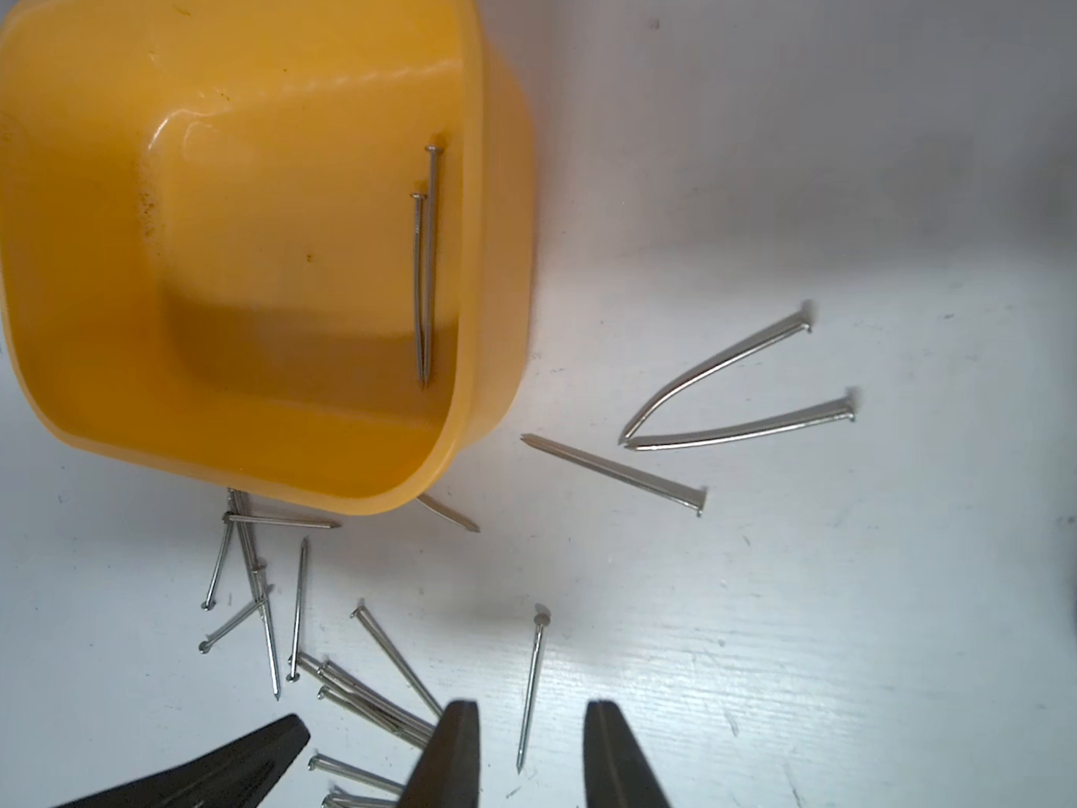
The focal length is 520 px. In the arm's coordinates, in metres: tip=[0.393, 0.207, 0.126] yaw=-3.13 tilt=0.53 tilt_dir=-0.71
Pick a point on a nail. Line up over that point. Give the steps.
Nail: pixel (694, 497)
Going straight down, the gripper lands at: (652, 535)
Gap right in the picture ≈ 0.015 m
Gap up in the picture ≈ 0.016 m
Picture right, in the arm's axes = (cos(yaw), sin(yaw)) = (cos(-3.13), sin(-3.13)) = (-1.000, -0.012)
Picture up, in the arm's axes = (-sin(yaw), cos(yaw)) = (0.012, -1.000)
Move = gap right × picture right + gap up × picture up = 0.015 × (-1.000, -0.012) + 0.016 × (0.012, -1.000) = (-0.015, -0.016) m
New position = tip + move = (0.393, 0.207) + (-0.015, -0.016) = (0.378, 0.191) m
Length of the move = √((-0.015)² + (-0.016)²) = 0.022 m
Lined up to begin with (within 0.02 m)? 0.022 ≥ 0.02, so no
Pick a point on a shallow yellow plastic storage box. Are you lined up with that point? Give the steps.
Shallow yellow plastic storage box: pixel (212, 112)
Going straight down, the gripper lands at: (652, 535)
Gap right in the picture ≈ -0.212 m
Gap up in the picture ≈ 0.171 m
Picture right, in the arm's axes = (cos(yaw), sin(yaw)) = (cos(-3.13), sin(-3.13)) = (-1.000, -0.012)
Picture up, in the arm's axes = (-sin(yaw), cos(yaw)) = (0.012, -1.000)
Move = gap right × picture right + gap up × picture up = -0.212 × (-1.000, -0.012) + 0.171 × (0.012, -1.000) = (0.214, -0.168) m
New position = tip + move = (0.393, 0.207) + (0.214, -0.168) = (0.607, 0.039) m
Length of the move = √(0.214² + (-0.168)²) = 0.272 m
Lined up (within 0.02 m)? 0.272 ≥ 0.02, so no
